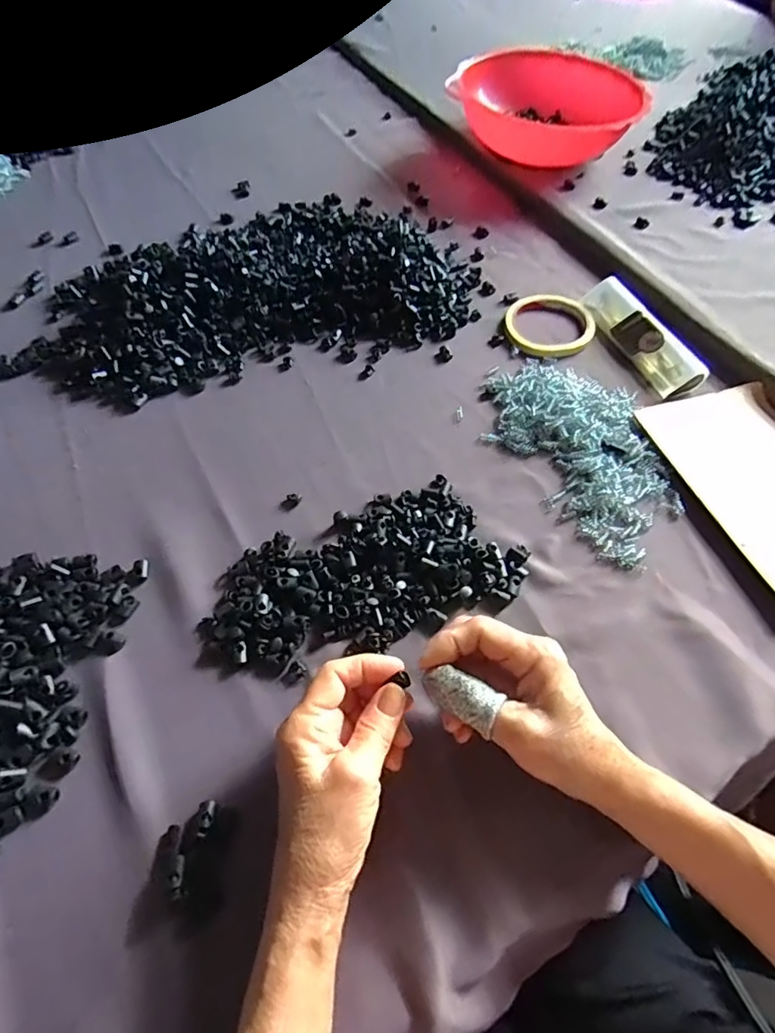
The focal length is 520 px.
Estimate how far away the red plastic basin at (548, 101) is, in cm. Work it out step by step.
Edge pixels: (446, 92), (649, 92)
Physical size ≈ 28.6 cm
Apparent size = 649 - 446 = 203 px
Distance from the camera = focal length · physical size / apparent size = 520 · 28.6 / 203 = 73.3 cm
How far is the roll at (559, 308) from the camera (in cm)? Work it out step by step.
Edge pixels: (502, 327), (596, 327)
Physical size ≈ 9.7 cm
Apparent size = 596 - 502 = 94 px
Distance from the camera = focal length · physical size / apparent size = 520 · 9.7 / 94 = 53.7 cm
